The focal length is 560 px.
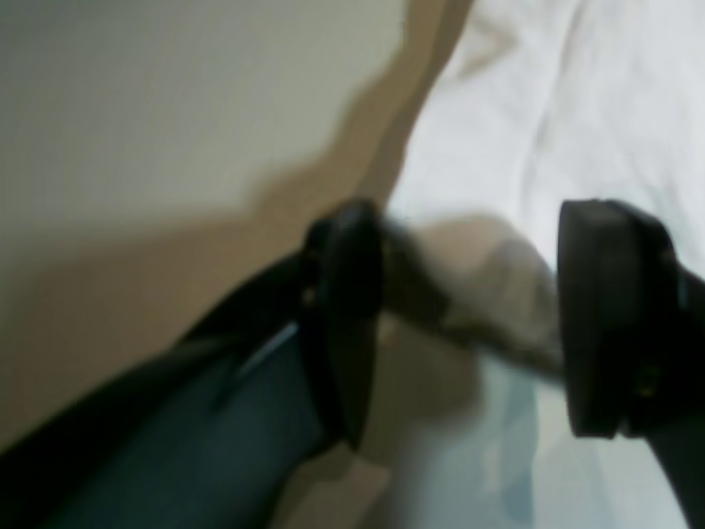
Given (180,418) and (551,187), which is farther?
(551,187)

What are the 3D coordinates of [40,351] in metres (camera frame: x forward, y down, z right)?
(0.107, 0.015, -0.050)

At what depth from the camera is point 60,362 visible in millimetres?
106

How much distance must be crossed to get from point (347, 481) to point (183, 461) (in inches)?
1.83

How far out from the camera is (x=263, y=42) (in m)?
0.145

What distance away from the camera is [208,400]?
7.1 centimetres

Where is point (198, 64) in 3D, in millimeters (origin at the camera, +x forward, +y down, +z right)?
(139, -46, -34)

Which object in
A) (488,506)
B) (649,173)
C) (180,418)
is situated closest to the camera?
(180,418)

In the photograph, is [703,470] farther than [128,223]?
No

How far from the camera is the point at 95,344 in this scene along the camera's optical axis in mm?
108

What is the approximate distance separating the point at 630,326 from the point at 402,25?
113mm

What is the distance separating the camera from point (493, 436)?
111 mm

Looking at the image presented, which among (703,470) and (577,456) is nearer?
(703,470)

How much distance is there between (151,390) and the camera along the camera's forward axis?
6.9cm

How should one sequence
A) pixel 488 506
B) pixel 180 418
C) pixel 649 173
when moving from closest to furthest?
pixel 180 418, pixel 488 506, pixel 649 173

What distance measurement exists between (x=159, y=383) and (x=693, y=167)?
0.152m

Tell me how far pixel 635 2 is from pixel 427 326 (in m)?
0.146

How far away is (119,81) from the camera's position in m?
0.134

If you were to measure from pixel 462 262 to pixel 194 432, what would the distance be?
2.81 inches

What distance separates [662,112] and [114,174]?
5.80 inches

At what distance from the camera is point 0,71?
0.131 meters

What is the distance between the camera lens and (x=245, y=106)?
0.135 m

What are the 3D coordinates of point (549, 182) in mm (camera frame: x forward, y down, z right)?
(137, -21, 51)
